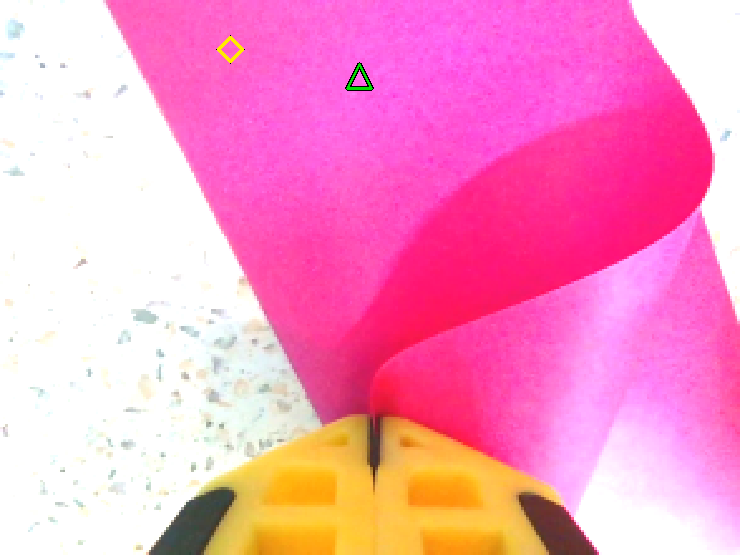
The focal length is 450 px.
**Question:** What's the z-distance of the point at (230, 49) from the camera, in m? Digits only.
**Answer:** 0.085

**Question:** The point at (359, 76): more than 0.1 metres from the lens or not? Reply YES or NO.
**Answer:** NO

